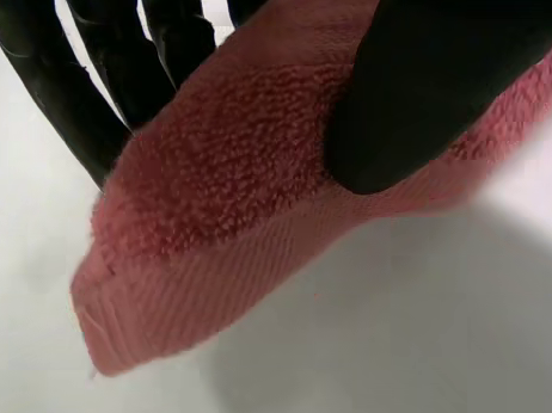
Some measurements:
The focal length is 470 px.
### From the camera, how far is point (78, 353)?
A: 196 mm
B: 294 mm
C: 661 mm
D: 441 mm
A

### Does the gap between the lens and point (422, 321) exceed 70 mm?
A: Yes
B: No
A

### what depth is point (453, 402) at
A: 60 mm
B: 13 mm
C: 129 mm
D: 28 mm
C

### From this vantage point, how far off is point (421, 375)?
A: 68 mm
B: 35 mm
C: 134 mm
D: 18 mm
C

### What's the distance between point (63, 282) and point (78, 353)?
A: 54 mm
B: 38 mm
B

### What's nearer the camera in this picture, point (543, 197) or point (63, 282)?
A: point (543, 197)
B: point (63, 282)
A

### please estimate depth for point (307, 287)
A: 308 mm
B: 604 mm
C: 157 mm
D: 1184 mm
C

